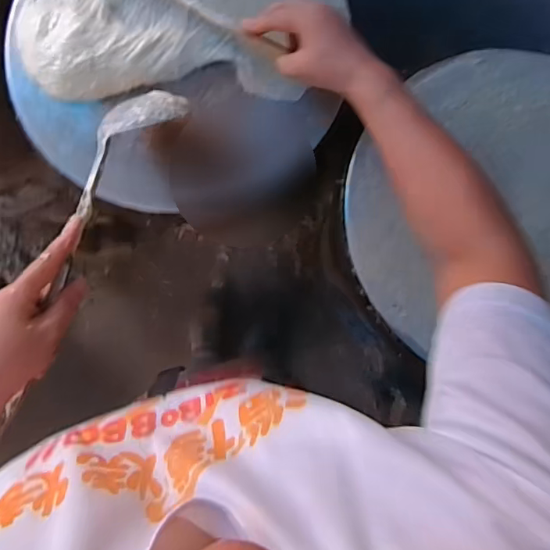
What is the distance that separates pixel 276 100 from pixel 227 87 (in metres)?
0.057

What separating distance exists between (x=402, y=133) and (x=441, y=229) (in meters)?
0.086

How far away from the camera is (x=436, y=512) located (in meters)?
0.229

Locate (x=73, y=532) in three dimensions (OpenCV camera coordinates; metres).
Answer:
(-0.101, 0.127, 0.280)

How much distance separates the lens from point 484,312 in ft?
0.975

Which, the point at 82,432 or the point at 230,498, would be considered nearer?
the point at 230,498

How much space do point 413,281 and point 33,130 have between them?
0.439 metres

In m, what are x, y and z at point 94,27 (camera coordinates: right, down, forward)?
(-0.192, -0.265, 0.498)

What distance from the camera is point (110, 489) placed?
0.310 m

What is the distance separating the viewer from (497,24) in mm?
638

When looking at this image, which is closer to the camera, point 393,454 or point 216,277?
point 393,454

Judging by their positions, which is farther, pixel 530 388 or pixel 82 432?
pixel 82 432

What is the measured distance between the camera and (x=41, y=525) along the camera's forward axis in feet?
0.954

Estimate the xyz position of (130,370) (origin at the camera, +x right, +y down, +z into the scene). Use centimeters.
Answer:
(-39.9, 25.1, 145.0)

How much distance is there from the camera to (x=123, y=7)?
1.636 feet

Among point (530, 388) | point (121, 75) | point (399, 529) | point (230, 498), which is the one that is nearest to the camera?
point (399, 529)

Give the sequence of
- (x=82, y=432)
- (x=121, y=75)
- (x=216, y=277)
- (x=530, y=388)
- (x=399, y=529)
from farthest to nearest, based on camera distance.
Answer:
(x=216, y=277) → (x=121, y=75) → (x=82, y=432) → (x=530, y=388) → (x=399, y=529)

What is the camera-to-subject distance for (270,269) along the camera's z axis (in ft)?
4.533

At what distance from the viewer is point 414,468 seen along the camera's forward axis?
25.3 cm

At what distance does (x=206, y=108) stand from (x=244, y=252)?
86.1 centimetres

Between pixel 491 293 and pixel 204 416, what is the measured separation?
0.207 m

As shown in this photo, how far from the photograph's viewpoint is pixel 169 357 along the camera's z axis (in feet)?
4.706

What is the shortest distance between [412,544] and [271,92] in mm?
424
